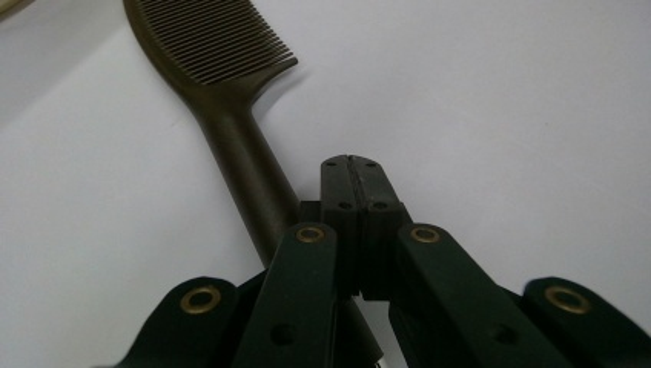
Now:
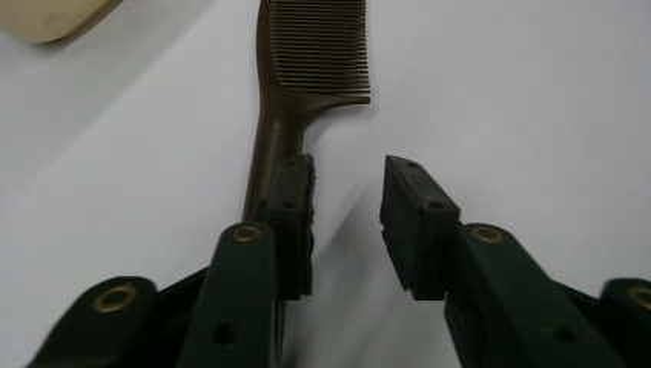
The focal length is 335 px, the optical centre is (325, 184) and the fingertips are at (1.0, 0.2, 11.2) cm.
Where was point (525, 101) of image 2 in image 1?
[495, 101]
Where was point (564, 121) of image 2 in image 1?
[534, 122]
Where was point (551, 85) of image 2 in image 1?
[521, 84]
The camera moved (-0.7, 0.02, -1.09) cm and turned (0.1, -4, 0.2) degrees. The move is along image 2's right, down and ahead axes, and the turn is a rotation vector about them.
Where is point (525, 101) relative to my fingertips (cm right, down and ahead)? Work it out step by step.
Same point in image 1: (495, 101)
Lens distortion: small
With the camera's turn undone = (495, 101) rotated by (-0.1, 4, -0.2) degrees = (525, 98)
Disparity in y = 98 − 101 = -3 px, too small to triangulate
Depth ≈ 13.8 cm
Right of the camera = (x − centre x) × depth / focal length = (525 − 325) × 13.8 / 335 = 8.2 cm
Down from the camera = (y − centre y) × depth / focal length = (101 − 184) × 13.8 / 335 = -3.4 cm
From the fingertips = (right, down, depth) − fingertips = (8.2, -3.4, 13.8) − (1.0, 0.2, 11.2) = (7.2, -3.6, 2.6) cm
Between the fingers? no
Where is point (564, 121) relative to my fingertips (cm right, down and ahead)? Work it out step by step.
Same point in image 1: (534, 122)
Lens distortion: small
With the camera's turn undone = (534, 122) rotated by (-0.1, 4, -0.2) degrees = (568, 119)
Disparity in x = 568 − 564 = 4 px, too small to triangulate
Depth ≈ 13.3 cm
Right of the camera = (x − centre x) × depth / focal length = (564 − 325) × 13.3 / 335 = 9.5 cm
Down from the camera = (y − centre y) × depth / focal length = (121 − 184) × 13.3 / 335 = -2.5 cm
From the fingertips = (right, down, depth) − fingertips = (9.5, -2.5, 13.3) − (1.0, 0.2, 11.2) = (8.5, -2.7, 2.1) cm
Between the fingers? no
